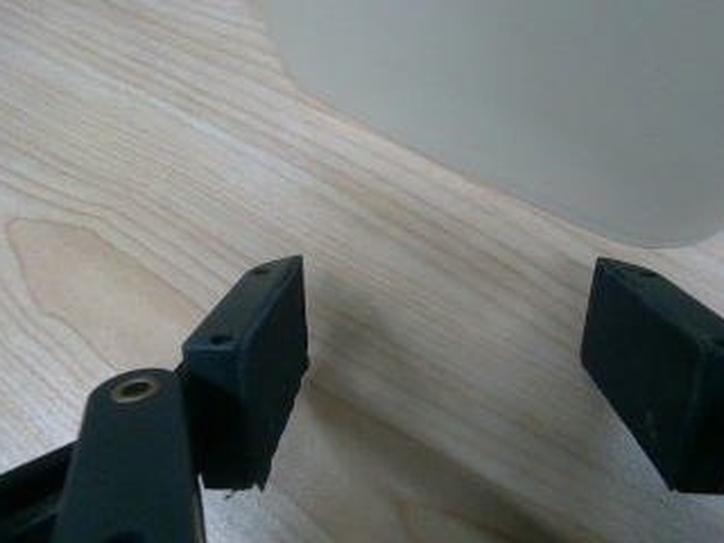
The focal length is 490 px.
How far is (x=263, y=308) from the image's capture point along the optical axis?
76mm

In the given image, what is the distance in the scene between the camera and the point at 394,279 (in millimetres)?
120

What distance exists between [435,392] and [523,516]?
3.0 cm

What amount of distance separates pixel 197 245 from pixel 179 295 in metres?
0.014

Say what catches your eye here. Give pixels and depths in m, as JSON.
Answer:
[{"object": "white container", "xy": [598, 102], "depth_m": 0.087}]

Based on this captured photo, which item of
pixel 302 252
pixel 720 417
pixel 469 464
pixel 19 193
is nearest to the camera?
pixel 720 417

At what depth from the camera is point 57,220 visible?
0.143 meters

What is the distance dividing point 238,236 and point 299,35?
0.055m

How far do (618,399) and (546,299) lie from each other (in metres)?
0.036

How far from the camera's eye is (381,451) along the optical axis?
0.340 feet

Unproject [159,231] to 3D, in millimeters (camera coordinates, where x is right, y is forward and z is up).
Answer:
(-54, 137, 11)

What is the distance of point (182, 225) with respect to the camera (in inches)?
5.37

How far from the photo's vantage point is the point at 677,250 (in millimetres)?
113

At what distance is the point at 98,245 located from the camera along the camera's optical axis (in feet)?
0.451

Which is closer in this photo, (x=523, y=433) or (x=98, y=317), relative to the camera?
(x=523, y=433)

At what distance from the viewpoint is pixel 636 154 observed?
0.300 ft

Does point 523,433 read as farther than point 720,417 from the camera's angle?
Yes

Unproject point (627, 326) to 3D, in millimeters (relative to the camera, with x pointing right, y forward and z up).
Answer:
(44, 77, -9)
